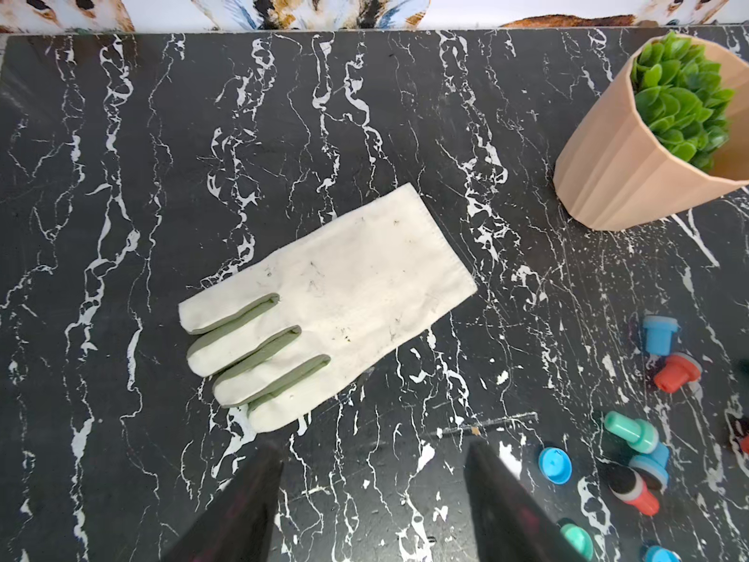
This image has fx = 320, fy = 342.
**Could you estimate how far the blue cap at 553,457 is from the camera, in centimeters?**
28.5 cm.

**Wider than 20 cm? I mean the white gardening glove. True or false?**
False.

**Sanity check: how long is the white gardening glove really, in centimeters?**
22.5 cm.

